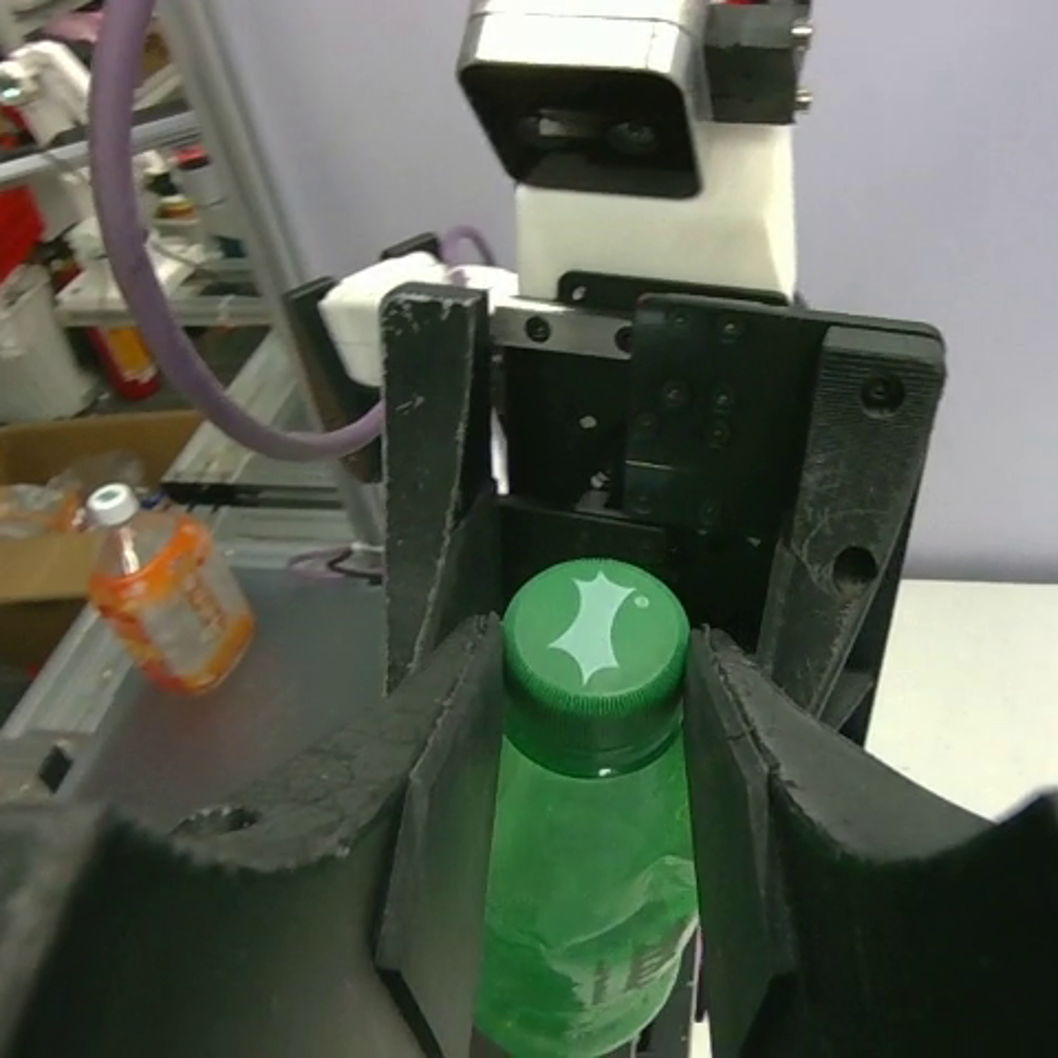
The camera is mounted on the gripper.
Prompt: Is the width of the bottle @ x=162, y=589 above 0.13 m? True or false?
Response: False

Prompt: Which is closer: the green cap, the bottle @ x=162, y=589?
Response: Pretty sure it's the green cap.

